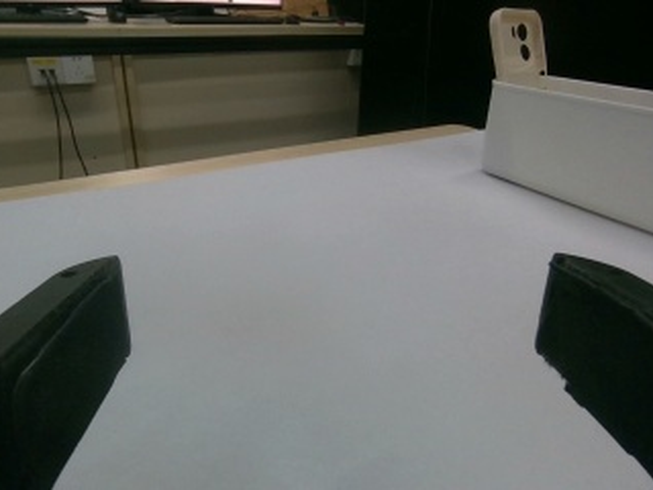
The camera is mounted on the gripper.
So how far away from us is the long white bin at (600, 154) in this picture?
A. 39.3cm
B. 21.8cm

A.

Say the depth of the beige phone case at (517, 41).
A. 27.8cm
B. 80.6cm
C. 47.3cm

C.

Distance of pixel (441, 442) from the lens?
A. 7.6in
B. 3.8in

A.

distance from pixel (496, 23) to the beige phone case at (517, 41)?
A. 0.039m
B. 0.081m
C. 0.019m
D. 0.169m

A.

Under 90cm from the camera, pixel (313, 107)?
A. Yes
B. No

B.

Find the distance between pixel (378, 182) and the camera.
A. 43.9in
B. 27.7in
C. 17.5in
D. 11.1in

C.

